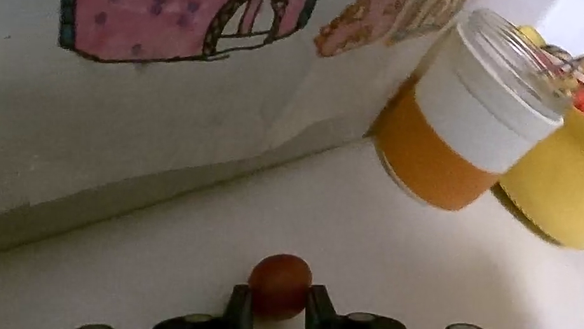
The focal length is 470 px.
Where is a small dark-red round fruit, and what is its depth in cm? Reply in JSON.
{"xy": [280, 284], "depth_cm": 16.3}
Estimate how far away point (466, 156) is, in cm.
25.0
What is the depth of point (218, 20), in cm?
11.6
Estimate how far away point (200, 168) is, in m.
0.187
